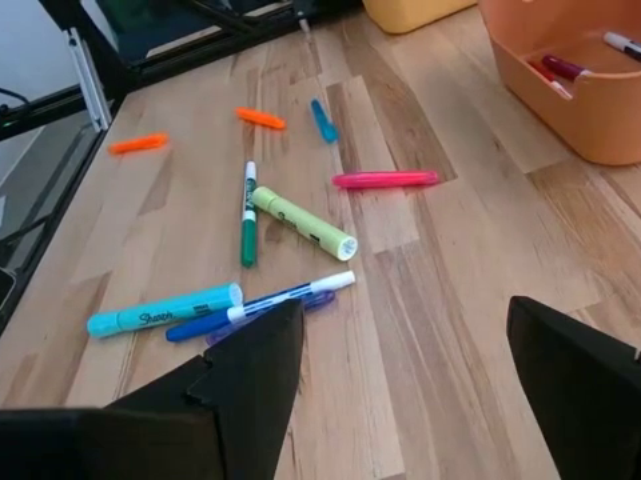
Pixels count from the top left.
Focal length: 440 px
Prompt: Operator question: is the blue marker located at (327,128) on the right of the gripper? Write 1 for yes and 0 for no.
Response: 0

Prompt: quick check: the teal marker located at (206,302) left or right of the tool tip
Reply in plain English.
Response: Left, as far as I can tell.

Prompt: Is the gripper going to be short of the blue marker located at (327,128) even after moving 20 inches in the direction it points? Write 1 for yes and 0 for no.
Response: 0

Prompt: How far must the end effector move forward until its tips are level with the teal marker located at (206,302)? A rough figure will do. Reply in plain English.
Response: The teal marker located at (206,302): 7 inches.

